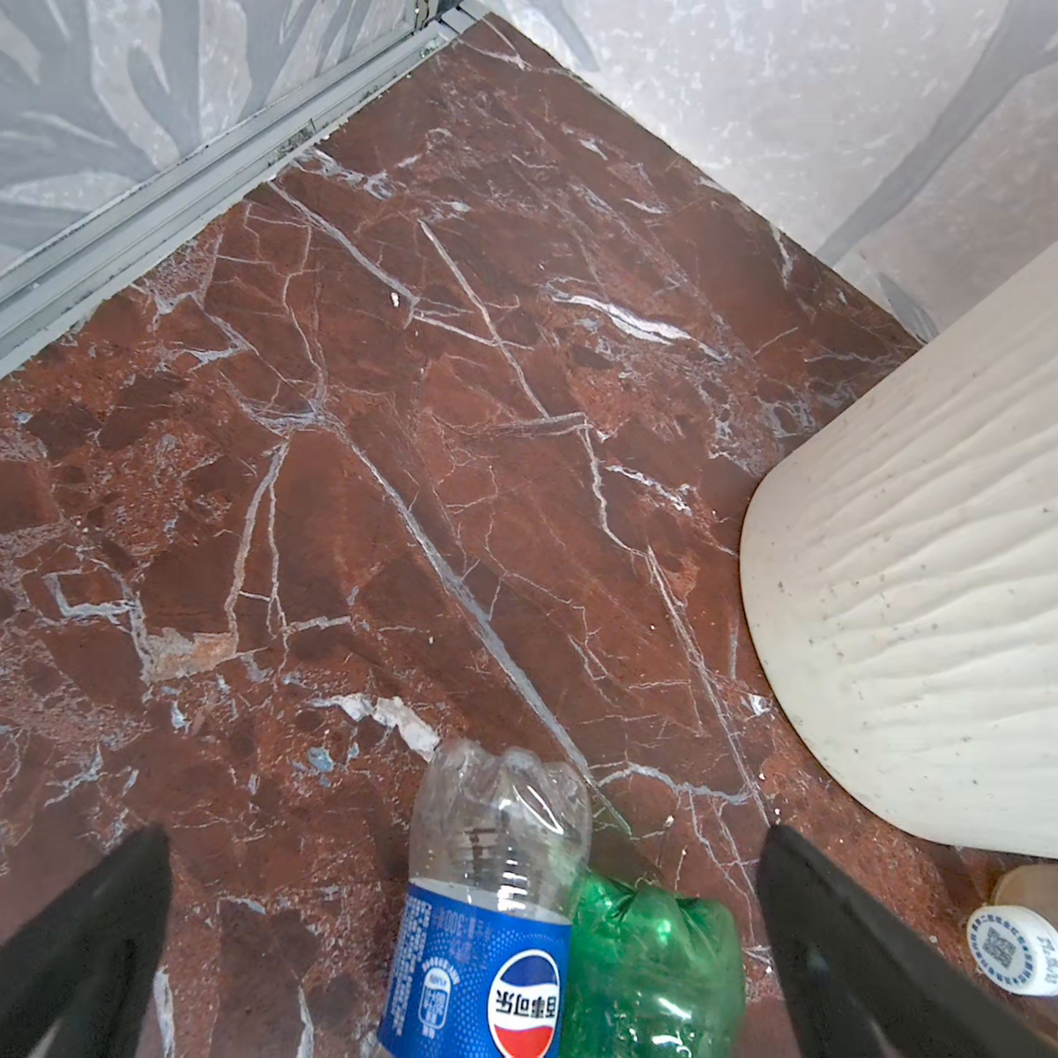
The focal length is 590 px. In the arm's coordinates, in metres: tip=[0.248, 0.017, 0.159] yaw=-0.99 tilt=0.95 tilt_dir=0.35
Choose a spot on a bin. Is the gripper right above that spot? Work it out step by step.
Bin: at (1039, 597)
Spot straight below the gripper: (331, 848)
Error right in the image ≈ 0.206 m
Error up in the image ≈ 0.067 m
Image right, in the arm's axes = (cos(yaw), sin(yaw)) = (cos(-0.99), sin(-0.99)) = (0.549, -0.836)
Image up, in the arm's axes = (-sin(yaw), cos(yaw)) = (0.836, 0.549)
Move = error right × image right + error up × image up = 0.206 × (0.549, -0.836) + 0.067 × (0.836, 0.549) = (0.169, -0.135) m
Goal = tip + move = (0.248, 0.017) + (0.169, -0.135) = (0.417, -0.118) m
Length of the move = √(0.169² + (-0.135)²) = 0.216 m
Lined up (within 0.02 m)? 0.216 ≥ 0.02, so no
